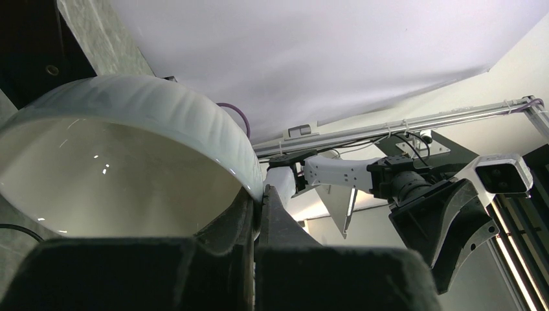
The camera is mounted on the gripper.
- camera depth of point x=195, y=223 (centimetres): 18
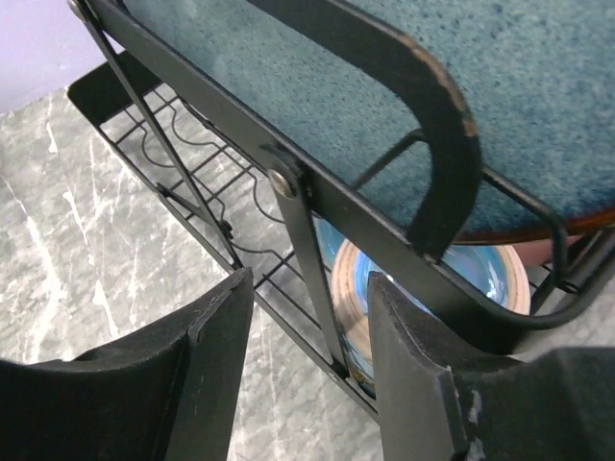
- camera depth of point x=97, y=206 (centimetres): 40
